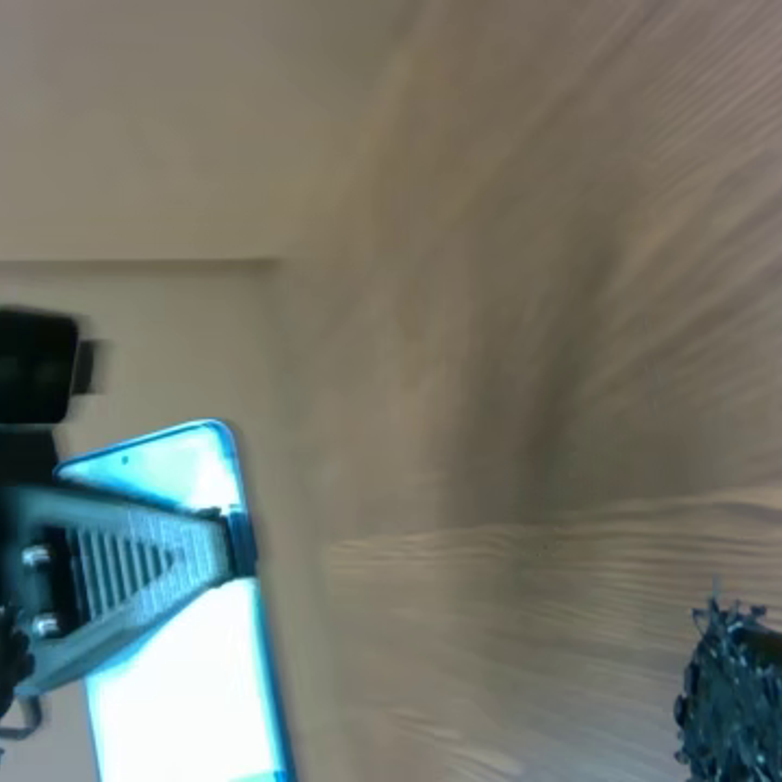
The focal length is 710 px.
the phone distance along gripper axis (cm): 8
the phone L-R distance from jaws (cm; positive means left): +5
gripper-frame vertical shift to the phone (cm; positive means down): +11
